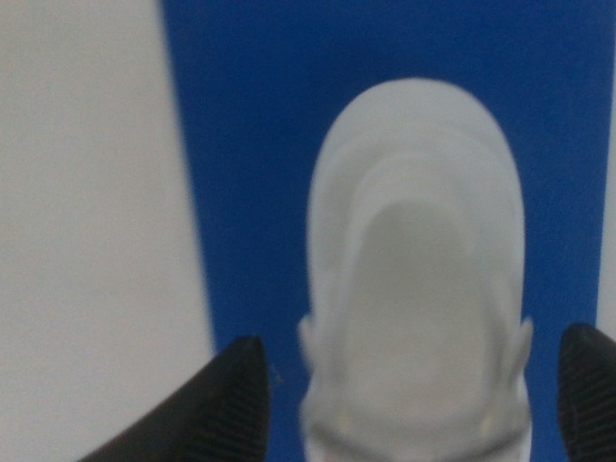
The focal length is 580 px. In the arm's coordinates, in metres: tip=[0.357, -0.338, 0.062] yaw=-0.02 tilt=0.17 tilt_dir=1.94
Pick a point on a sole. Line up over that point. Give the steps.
Sole: pixel (416, 289)
Going straight down, the gripper lands at: (421, 306)
Error right in the picture ≈ -0.001 m
Error up in the picture ≈ 0.005 m
Picture right, in the arm's axes = (cos(yaw), sin(yaw)) = (cos(-0.02), sin(-0.02)) = (1.000, -0.020)
Picture up, in the arm's axes = (-sin(yaw), cos(yaw)) = (0.020, 1.000)
Move = error right × picture right + error up × picture up = -0.001 × (1.000, -0.020) + 0.005 × (0.020, 1.000) = (-0.001, 0.005) m
New position = tip + move = (0.357, -0.338) + (-0.001, 0.005) = (0.356, -0.333) m
Distance to move = √((-0.001)² + 0.005²) = 0.005 m
Lined up already (within 0.02 m)? 0.005 < 0.02, so yes
